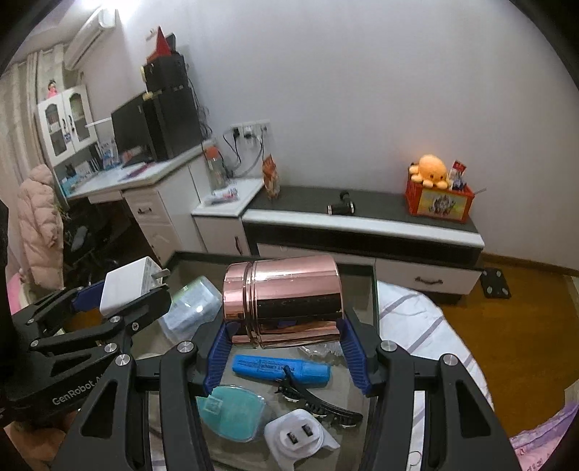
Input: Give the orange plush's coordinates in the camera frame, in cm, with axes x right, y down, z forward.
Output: (62.9, -32.9, 78.7)
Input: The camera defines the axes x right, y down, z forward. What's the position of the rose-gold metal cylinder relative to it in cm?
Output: (0.1, 2.3, 9.6)
